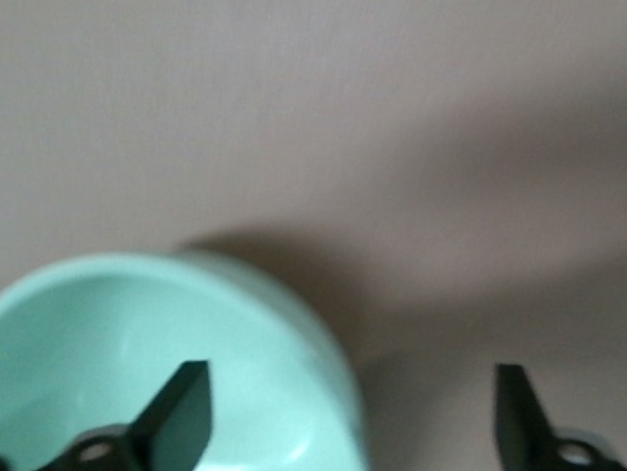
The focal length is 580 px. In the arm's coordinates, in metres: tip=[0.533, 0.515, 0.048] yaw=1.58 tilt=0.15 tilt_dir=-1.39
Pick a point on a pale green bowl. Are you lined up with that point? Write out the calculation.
Pale green bowl: at (67, 355)
Where the gripper would land: (385, 319)
Error right in the image ~ -0.117 m
Error up in the image ~ -0.013 m
Image right, in the arm's axes = (cos(yaw), sin(yaw)) = (cos(1.58), sin(1.58)) = (-0.009, 1.000)
Image up, in the arm's axes = (-sin(yaw), cos(yaw)) = (-1.000, -0.009)
Move = error right * image right + error up * image up = -0.117 * (-0.009, 1.000) + (-0.013) * (-1.000, -0.009) = (0.014, -0.117) m
Target = tip + move = (0.533, 0.515) + (0.014, -0.117) = (0.547, 0.398) m
Distance to move = sqrt(0.014**2 + (-0.117)**2) = 0.118 m
Lined up (within 0.02 m)? 0.118 >= 0.02, so no
